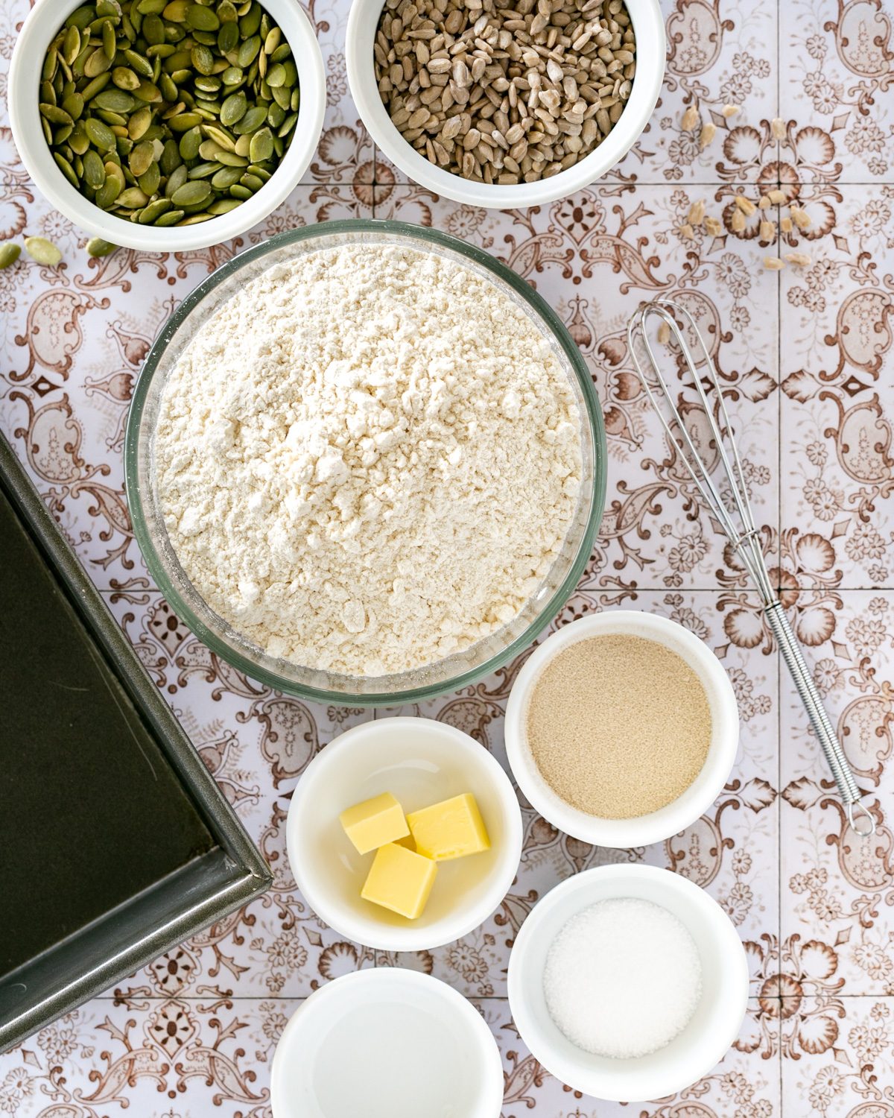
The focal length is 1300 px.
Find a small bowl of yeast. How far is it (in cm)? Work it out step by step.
Pixel: (621, 728)
Edges: (581, 840), (664, 618)
Size in the image = sqrt((664 - 581)^2 + (840 - 618)^2) = 237 px
Physical size ≈ 9.1 cm
Depth = focal length * physical size / size in the image = 1300 * 9.1 / 237 = 49.9 cm
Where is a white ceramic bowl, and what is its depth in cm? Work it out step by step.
Pixel: (416, 787)
Edges: (384, 718), (420, 948)
Size in the image = sqrt((420 - 384)^2 + (948 - 718)^2) = 233 px
Physical size ≈ 8.9 cm
Depth = focal length * physical size / size in the image = 1300 * 8.9 / 233 = 49.7 cm
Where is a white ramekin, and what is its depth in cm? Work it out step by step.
Pixel: (699, 1030)
Edges: (511, 958), (743, 1012)
Size in the image = sqrt((743 - 511)^2 + (1012 - 958)^2) = 238 px
Physical size ≈ 9.1 cm
Depth = focal length * physical size / size in the image = 1300 * 9.1 / 238 = 49.7 cm
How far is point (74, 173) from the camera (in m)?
0.48
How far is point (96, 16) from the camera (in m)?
0.48
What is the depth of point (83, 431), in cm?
51.2
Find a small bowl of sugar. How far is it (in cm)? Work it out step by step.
Pixel: (627, 983)
Edges: (513, 952), (743, 1014)
Size in the image = sqrt((743 - 513)^2 + (1014 - 952)^2) = 238 px
Physical size ≈ 9.2 cm
Depth = focal length * physical size / size in the image = 1300 * 9.2 / 238 = 50.3 cm
